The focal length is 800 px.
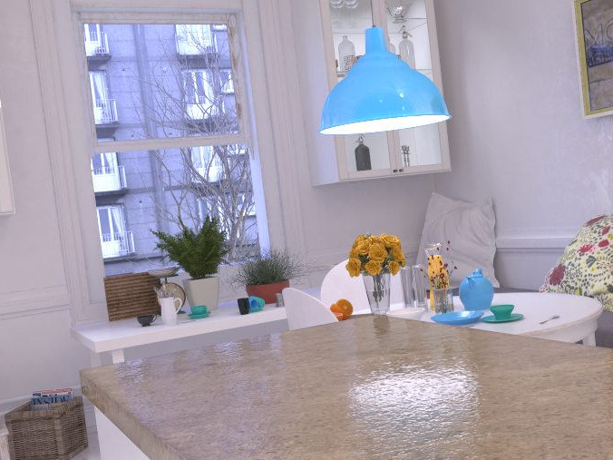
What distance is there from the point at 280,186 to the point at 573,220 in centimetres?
181

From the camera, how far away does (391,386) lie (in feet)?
3.63

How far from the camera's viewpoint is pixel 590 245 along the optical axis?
3.74 meters

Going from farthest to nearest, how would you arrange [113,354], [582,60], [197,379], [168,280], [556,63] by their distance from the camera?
[168,280], [556,63], [582,60], [113,354], [197,379]

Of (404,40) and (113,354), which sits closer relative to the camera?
(113,354)

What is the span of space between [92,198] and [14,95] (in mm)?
679

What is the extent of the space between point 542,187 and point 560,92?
550 millimetres

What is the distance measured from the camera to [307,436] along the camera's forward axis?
909mm

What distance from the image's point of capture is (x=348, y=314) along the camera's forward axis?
10.4 feet

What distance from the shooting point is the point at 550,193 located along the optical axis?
4.50 meters

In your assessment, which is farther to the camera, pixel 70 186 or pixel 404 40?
pixel 404 40

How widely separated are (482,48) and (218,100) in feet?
5.49

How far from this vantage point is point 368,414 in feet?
3.19

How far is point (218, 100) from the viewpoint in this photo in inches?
201

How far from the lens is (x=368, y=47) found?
132 inches

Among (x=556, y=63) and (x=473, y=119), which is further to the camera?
(x=473, y=119)

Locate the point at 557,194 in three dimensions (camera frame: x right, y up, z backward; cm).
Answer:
(141, 20, -445)

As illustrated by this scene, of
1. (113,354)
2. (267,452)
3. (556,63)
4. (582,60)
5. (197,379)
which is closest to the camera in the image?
(267,452)

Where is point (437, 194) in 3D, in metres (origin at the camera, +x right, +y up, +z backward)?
(0.87, 0.23, -5.30)

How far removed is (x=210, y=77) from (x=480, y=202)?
1.87 m

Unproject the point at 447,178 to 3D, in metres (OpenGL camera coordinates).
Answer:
(0.96, 0.35, -5.42)

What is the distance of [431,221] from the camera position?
5.31m

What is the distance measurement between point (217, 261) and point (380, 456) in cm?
346
